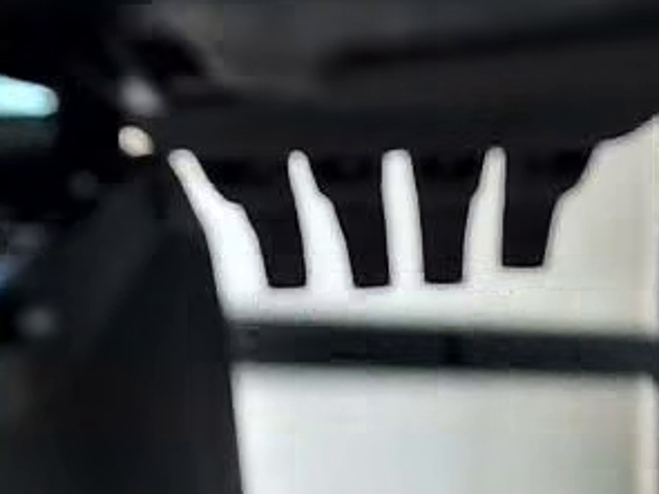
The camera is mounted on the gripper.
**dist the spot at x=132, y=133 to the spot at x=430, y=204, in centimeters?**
Approximately 5.2 cm

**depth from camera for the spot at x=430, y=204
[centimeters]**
Approximately 11.0 cm

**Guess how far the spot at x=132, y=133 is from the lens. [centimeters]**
Approximately 7.2 cm

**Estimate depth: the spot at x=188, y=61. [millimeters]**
Approximately 62 mm

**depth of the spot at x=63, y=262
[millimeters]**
Approximately 67 mm

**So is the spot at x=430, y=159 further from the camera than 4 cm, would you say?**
Yes

